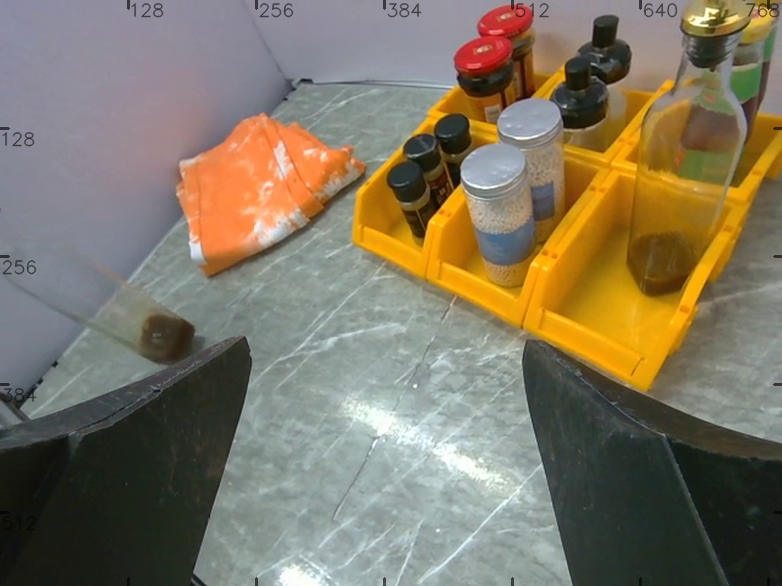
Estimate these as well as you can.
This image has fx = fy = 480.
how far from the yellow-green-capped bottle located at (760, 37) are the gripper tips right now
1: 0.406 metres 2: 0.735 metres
1: 0.406 metres
